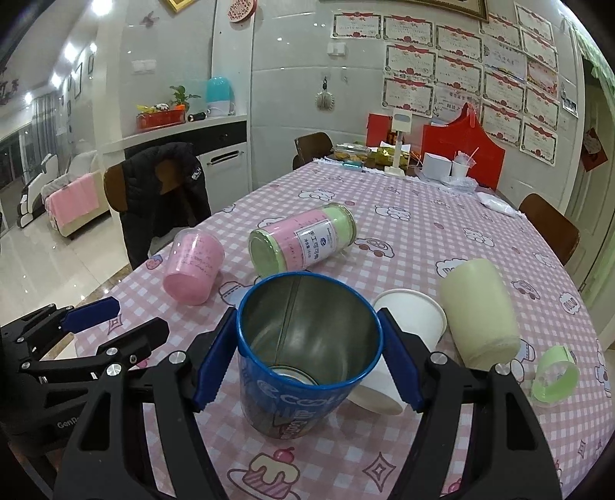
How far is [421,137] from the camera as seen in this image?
103.8 cm

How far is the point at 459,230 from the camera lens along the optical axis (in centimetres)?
43.6

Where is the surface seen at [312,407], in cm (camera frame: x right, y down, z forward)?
(0.3, 6.7, 8.6)

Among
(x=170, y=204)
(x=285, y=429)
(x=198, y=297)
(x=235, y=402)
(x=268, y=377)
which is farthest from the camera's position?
(x=170, y=204)

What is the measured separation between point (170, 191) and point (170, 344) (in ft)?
2.954

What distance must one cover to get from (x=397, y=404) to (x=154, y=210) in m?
0.984

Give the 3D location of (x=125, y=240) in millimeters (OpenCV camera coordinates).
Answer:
(-709, -42, 738)

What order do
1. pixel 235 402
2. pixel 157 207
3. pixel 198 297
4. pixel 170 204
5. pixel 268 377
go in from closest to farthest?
pixel 268 377
pixel 235 402
pixel 198 297
pixel 157 207
pixel 170 204

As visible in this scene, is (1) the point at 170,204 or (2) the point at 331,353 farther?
(1) the point at 170,204

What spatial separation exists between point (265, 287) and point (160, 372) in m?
0.067

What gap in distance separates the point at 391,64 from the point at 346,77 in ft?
0.865

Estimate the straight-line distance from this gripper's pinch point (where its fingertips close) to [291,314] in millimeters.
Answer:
10

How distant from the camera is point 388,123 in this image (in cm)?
95.9

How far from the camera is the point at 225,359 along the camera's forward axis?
0.291ft

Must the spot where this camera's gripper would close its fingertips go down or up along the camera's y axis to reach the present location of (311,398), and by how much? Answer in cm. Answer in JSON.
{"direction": "down", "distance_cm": 2.1}

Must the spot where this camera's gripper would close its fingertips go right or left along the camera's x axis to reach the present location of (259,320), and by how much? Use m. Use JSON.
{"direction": "left", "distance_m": 0.026}

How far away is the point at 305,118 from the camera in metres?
1.239

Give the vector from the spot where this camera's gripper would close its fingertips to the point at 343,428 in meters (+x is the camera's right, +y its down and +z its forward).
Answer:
(0.028, 0.102, 0.017)

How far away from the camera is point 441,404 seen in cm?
5.0

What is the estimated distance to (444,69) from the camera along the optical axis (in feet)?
2.557

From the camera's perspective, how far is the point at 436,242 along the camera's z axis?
386 mm

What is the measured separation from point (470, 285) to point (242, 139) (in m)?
1.528

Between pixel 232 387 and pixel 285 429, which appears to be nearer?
pixel 285 429

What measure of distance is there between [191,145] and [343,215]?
87.6cm

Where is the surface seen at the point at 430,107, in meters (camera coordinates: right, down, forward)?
(0.637, -0.735, 0.935)

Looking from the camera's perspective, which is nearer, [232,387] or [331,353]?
[331,353]

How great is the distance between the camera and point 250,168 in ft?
5.088
